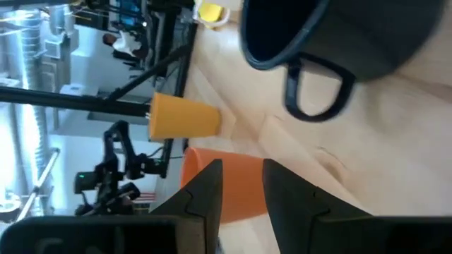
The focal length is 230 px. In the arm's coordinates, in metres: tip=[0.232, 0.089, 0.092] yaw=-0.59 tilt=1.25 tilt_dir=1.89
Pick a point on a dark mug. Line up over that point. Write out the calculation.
Dark mug: at (339, 35)
Spot straight below the gripper: (393, 173)
Gap right in the image ≈ 0.028 m, after correcting for the viewing angle (in raw pixels, the point is left of the landing spot)
Gap up in the image ≈ 0.068 m
Image right, in the arm's axes = (cos(yaw), sin(yaw)) = (cos(-0.59), sin(-0.59)) = (0.831, -0.556)
Image up, in the arm's axes = (-sin(yaw), cos(yaw)) = (0.556, 0.831)
Move = gap right × image right + gap up × image up = 0.028 × (0.831, -0.556) + 0.068 × (0.556, 0.831) = (0.061, 0.041) m
New position = tip + move = (0.232, 0.089) + (0.061, 0.041) = (0.293, 0.130) m
Distance to move = √(0.061² + 0.041²) = 0.073 m
Lined up before the move (within 0.02 m)? 0.073 ≥ 0.02, so no
